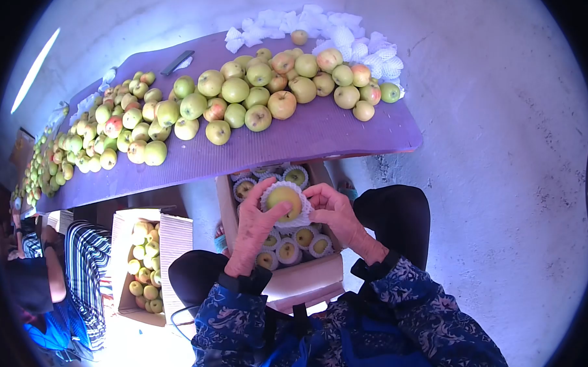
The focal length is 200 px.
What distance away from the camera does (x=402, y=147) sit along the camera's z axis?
1.563 ft

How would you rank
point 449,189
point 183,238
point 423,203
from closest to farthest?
point 423,203 < point 449,189 < point 183,238

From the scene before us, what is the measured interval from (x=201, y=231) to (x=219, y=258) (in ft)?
1.57

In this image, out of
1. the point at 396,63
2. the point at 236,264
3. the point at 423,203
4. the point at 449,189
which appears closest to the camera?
the point at 236,264

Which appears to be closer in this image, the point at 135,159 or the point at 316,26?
the point at 135,159

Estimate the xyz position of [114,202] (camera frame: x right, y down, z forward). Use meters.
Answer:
(-0.942, 0.096, 0.725)

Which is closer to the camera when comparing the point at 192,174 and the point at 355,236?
the point at 355,236

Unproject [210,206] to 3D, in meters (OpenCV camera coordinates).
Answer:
(-0.380, 0.102, 0.855)

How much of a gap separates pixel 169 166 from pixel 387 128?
1.932ft

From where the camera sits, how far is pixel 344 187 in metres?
0.88

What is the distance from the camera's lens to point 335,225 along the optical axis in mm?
308

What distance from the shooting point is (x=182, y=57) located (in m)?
0.61

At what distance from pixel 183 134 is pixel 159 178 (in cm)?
12.8

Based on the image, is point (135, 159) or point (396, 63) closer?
point (135, 159)

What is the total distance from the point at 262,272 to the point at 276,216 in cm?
12.0

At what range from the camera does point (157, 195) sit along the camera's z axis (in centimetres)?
88.1

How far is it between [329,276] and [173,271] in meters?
0.43

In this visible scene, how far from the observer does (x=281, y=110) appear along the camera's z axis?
1.486 feet

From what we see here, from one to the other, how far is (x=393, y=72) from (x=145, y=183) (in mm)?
779

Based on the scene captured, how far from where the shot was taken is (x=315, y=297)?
2.295 feet

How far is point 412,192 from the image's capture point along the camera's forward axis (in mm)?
389

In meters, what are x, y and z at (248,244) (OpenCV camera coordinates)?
(-0.071, 0.094, 0.297)

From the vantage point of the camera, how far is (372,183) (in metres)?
0.90
